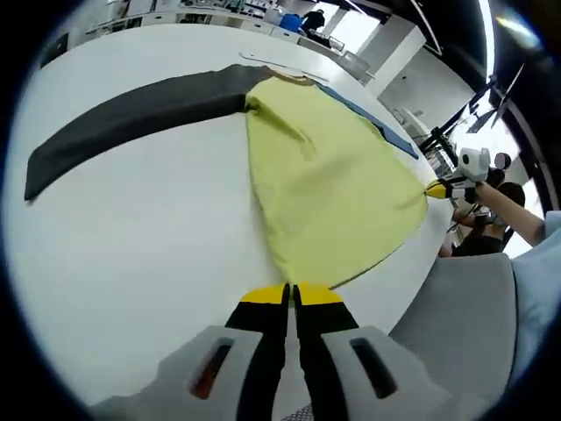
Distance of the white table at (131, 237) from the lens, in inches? Approximately 3.6 in.
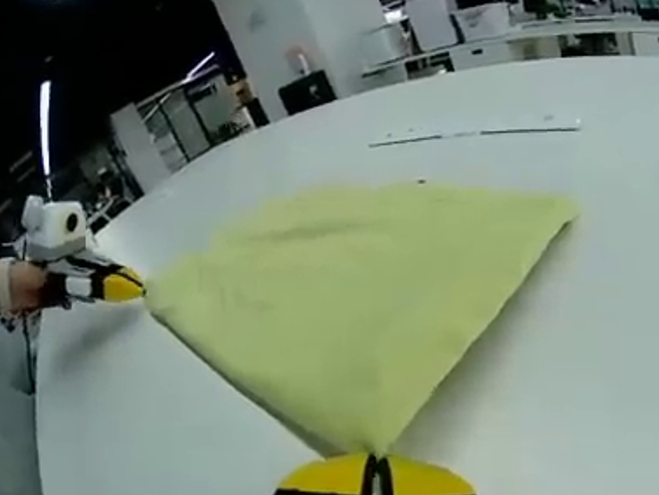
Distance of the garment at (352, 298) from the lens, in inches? Approximately 8.1 in.
